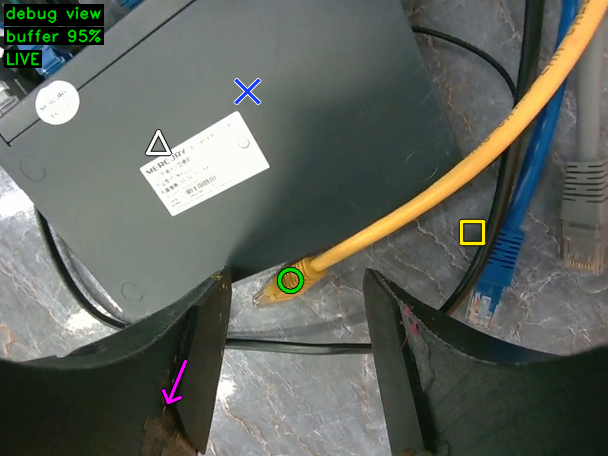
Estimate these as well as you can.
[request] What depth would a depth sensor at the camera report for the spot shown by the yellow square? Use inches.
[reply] 5.9 inches
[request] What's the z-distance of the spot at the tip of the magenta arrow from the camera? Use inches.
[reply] 3.2 inches
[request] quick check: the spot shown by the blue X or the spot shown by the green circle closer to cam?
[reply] The spot shown by the blue X
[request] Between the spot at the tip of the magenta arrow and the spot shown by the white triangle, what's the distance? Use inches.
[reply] 3.5 inches
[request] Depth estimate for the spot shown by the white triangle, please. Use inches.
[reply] 5.2 inches
